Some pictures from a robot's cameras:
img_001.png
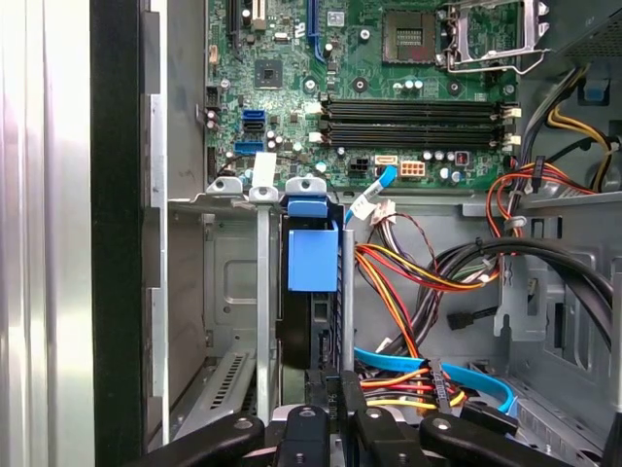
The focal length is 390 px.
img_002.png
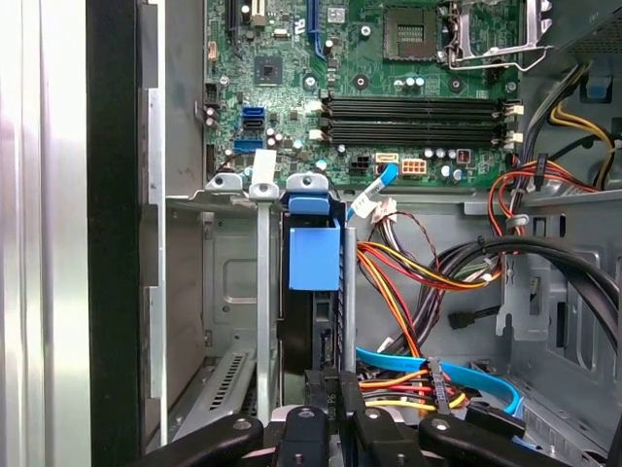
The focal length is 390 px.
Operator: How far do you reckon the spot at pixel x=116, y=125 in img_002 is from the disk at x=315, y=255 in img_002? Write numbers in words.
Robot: ninety-two millimetres
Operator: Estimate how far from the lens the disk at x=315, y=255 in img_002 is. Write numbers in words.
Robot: one hundred sixty-two millimetres
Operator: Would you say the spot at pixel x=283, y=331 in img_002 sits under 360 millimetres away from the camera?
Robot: yes
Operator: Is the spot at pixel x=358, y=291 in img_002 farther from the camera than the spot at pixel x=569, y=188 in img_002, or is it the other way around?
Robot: the spot at pixel x=358, y=291 in img_002
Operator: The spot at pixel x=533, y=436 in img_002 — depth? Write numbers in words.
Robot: two hundred eighteen millimetres
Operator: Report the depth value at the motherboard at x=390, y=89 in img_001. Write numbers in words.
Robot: three hundred four millimetres
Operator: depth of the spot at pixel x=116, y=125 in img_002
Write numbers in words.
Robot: one hundred forty-two millimetres
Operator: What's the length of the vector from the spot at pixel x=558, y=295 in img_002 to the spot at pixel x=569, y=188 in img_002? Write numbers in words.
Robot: ninety-four millimetres
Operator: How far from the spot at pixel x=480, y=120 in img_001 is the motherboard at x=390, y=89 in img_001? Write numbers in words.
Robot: seventy-five millimetres
